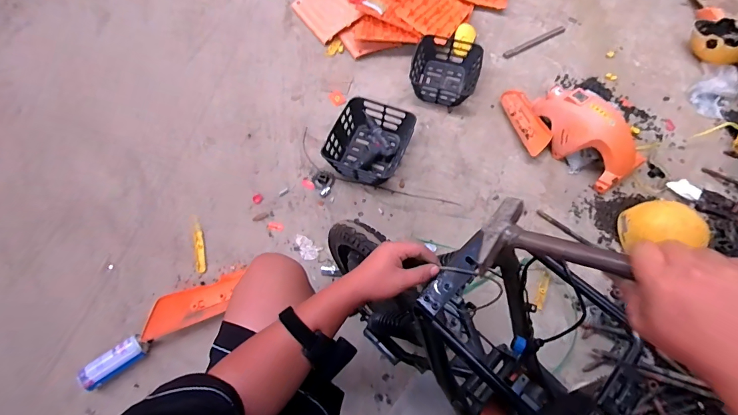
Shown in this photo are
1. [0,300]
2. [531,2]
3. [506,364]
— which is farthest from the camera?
[531,2]

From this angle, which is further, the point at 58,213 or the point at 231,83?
the point at 231,83

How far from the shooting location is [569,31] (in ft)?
6.563

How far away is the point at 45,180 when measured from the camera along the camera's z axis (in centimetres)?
126.4

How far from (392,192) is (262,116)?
631 millimetres

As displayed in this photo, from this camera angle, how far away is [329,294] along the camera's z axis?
0.517m

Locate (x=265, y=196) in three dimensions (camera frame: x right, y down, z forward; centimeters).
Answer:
(-37.0, -3.9, 134.3)

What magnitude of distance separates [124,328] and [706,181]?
2181mm

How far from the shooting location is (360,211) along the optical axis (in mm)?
1328

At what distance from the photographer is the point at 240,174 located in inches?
54.75

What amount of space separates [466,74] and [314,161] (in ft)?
2.710

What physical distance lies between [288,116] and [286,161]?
225 millimetres

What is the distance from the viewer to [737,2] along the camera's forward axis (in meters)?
1.977

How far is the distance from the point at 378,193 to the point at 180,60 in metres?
1.084

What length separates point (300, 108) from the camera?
1568 mm

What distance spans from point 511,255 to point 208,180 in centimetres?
109.0

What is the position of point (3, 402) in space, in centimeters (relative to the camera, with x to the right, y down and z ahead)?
(-88.3, 47.2, 90.7)

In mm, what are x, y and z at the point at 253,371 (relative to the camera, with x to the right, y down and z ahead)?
(-142, 202, 463)

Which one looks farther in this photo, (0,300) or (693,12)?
(693,12)

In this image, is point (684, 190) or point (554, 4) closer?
point (684, 190)

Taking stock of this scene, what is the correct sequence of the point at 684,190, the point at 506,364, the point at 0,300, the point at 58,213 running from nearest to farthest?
the point at 506,364, the point at 0,300, the point at 58,213, the point at 684,190

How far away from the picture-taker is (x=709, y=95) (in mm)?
1703

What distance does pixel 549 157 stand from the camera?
151.0 cm
